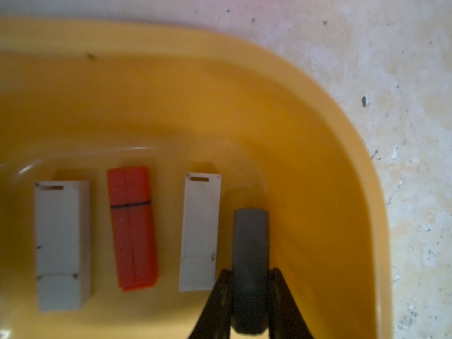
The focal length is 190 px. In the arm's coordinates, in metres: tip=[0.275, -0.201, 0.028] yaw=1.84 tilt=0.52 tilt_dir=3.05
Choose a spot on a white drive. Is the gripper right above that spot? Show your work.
White drive: at (60, 243)
Where the gripper would land: (254, 277)
Gap right in the image ≈ -0.087 m
Gap up in the image ≈ 0.020 m
Image right, in the arm's axes = (cos(yaw), sin(yaw)) = (cos(1.84), sin(1.84)) = (-0.266, 0.964)
Image up, in the arm's axes = (-sin(yaw), cos(yaw)) = (-0.964, -0.266)
Move = gap right · image right + gap up · image up = -0.087 · (-0.266, 0.964) + 0.020 · (-0.964, -0.266) = (0.004, -0.089) m
New position = tip + move = (0.275, -0.201) + (0.004, -0.089) = (0.279, -0.290) m
Length of the move = √(0.004² + (-0.089)²) = 0.089 m
Lined up (within 0.02 m)? 0.089 ≥ 0.02, so no
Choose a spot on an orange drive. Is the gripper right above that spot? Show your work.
Orange drive: at (132, 229)
Where the gripper would land: (254, 277)
Gap right in the image ≈ -0.058 m
Gap up in the image ≈ 0.024 m
Image right, in the arm's axes = (cos(yaw), sin(yaw)) = (cos(1.84), sin(1.84)) = (-0.266, 0.964)
Image up, in the arm's axes = (-sin(yaw), cos(yaw)) = (-0.964, -0.266)
Move = gap right · image right + gap up · image up = -0.058 · (-0.266, 0.964) + 0.024 · (-0.964, -0.266) = (-0.008, -0.062) m
New position = tip + move = (0.275, -0.201) + (-0.008, -0.062) = (0.267, -0.263) m
Length of the move = √((-0.008)² + (-0.062)²) = 0.063 m
Lined up (within 0.02 m)? 0.063 ≥ 0.02, so no
